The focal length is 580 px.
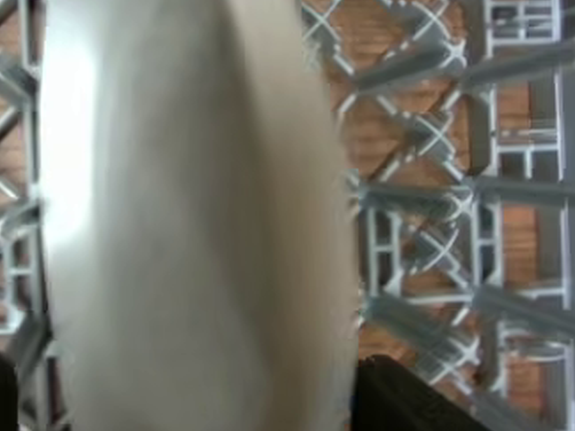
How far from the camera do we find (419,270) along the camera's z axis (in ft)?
0.94

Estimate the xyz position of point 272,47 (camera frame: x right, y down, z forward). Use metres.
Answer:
(-0.002, -0.024, 0.081)

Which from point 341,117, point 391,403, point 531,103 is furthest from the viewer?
point 531,103

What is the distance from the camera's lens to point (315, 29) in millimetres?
258

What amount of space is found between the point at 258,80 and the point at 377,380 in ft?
0.15

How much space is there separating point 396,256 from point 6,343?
0.18 metres

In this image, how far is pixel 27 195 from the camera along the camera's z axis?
24.0 cm

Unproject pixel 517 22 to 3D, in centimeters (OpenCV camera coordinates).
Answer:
(10.9, -9.4, 29.3)

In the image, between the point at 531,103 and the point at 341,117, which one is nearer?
the point at 341,117

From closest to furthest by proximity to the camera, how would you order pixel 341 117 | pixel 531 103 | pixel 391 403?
pixel 391 403, pixel 341 117, pixel 531 103

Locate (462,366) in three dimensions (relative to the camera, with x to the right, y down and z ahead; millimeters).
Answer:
(83, 73, 306)

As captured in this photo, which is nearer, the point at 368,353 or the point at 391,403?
the point at 391,403

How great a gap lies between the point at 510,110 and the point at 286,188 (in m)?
0.25

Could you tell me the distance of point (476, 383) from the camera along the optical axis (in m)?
0.31

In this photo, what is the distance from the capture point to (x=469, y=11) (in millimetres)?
298

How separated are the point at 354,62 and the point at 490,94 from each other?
6.8cm

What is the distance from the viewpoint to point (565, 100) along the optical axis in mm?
300

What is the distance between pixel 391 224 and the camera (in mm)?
289

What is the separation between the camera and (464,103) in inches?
11.90

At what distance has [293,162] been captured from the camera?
0.269 feet

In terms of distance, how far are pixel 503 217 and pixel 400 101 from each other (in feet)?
0.25

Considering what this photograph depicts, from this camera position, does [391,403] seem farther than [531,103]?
No
